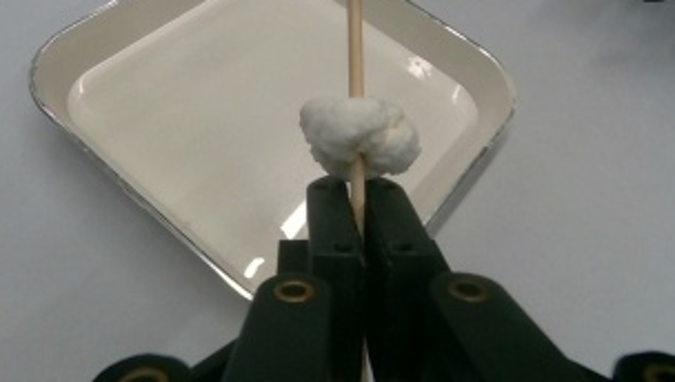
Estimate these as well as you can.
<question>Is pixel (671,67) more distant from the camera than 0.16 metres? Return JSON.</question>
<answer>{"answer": true}</answer>
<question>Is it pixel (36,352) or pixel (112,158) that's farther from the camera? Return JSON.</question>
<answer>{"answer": "pixel (112,158)"}</answer>
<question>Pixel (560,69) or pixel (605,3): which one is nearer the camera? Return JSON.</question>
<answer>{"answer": "pixel (560,69)"}</answer>
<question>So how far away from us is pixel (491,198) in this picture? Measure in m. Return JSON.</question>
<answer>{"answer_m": 0.199}</answer>
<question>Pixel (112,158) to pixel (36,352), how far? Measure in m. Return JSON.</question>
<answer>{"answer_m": 0.069}</answer>
